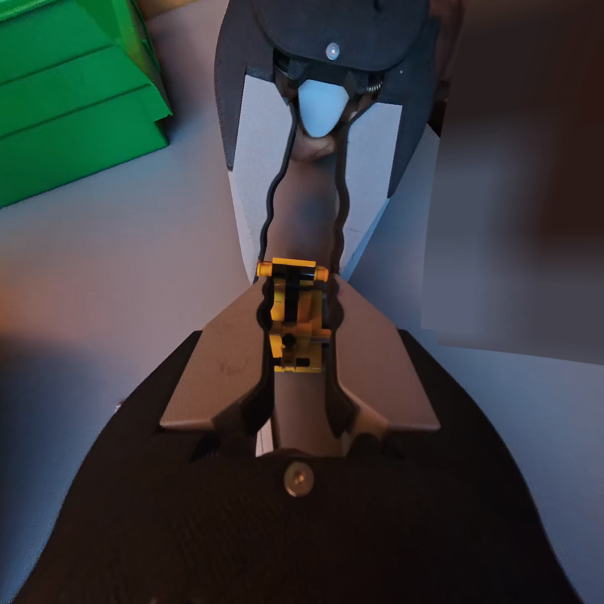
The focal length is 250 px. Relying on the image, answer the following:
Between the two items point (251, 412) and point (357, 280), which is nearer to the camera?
point (251, 412)

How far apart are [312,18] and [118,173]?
0.21 meters

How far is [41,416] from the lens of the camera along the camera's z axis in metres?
0.17

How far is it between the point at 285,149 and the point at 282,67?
0.04 meters

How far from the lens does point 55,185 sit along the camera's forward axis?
229 mm

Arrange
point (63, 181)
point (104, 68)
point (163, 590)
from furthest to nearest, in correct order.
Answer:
point (63, 181), point (104, 68), point (163, 590)

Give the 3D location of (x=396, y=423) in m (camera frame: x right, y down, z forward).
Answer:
(0.024, 0.030, 0.063)

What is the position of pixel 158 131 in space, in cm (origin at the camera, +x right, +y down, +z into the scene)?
(-12.5, -14.9, 22.2)

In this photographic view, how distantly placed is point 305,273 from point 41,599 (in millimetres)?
129

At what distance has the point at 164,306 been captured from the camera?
18.9 centimetres

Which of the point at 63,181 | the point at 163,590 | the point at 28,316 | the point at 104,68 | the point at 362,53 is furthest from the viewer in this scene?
the point at 63,181

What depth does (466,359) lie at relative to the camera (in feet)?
0.52

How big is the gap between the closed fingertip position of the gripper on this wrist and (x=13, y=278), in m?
0.24

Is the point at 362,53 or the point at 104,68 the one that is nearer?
the point at 362,53

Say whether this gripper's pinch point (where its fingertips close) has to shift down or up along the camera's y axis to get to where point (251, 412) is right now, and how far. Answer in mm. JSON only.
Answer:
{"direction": "down", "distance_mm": 45}

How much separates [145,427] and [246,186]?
0.11 metres

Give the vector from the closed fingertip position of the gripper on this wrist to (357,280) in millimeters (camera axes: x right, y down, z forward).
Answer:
(40, -1, 30)

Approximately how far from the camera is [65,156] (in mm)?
210

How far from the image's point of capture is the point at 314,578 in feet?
0.13

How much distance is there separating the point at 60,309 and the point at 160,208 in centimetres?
10.9

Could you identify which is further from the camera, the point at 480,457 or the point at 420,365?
the point at 420,365

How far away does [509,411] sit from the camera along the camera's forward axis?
14.9cm

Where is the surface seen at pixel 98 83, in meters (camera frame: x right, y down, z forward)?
(-0.141, -0.151, 0.176)

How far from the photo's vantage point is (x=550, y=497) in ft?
0.44

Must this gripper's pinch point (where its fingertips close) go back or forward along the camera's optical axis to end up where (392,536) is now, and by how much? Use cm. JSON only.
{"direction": "back", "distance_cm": 11.0}

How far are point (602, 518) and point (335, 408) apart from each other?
0.574 feet

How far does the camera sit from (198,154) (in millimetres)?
231
